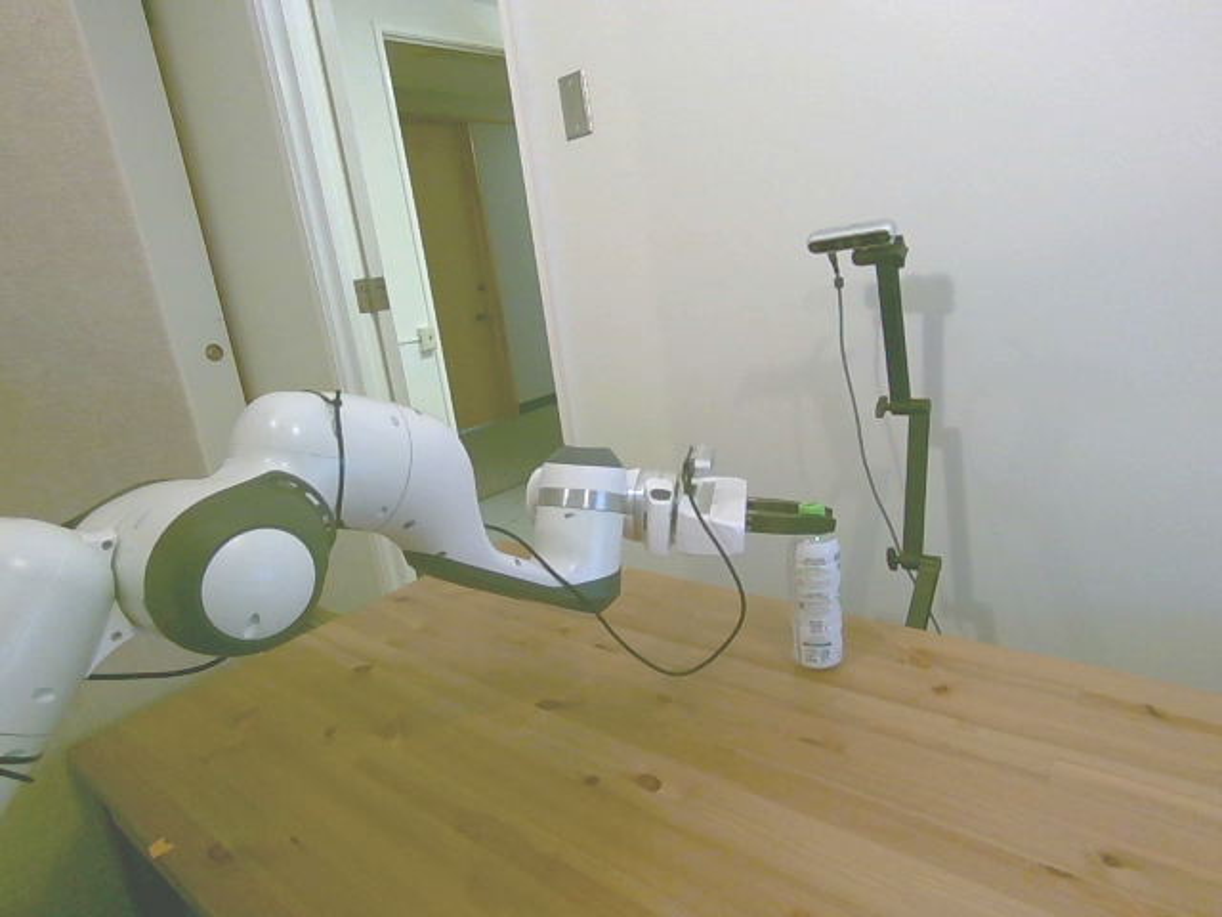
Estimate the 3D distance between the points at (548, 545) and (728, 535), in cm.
18.5
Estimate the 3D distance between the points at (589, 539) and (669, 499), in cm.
10.2
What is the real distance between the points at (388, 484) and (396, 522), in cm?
4.0
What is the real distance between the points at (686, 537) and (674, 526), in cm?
1.9
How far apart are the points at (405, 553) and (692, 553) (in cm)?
29.7
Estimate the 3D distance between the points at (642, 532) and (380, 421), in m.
0.348
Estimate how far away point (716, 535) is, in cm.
78.3
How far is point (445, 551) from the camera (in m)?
0.670
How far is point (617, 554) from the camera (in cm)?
79.0
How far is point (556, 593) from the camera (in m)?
0.751
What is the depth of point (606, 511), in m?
0.778
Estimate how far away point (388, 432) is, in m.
0.621
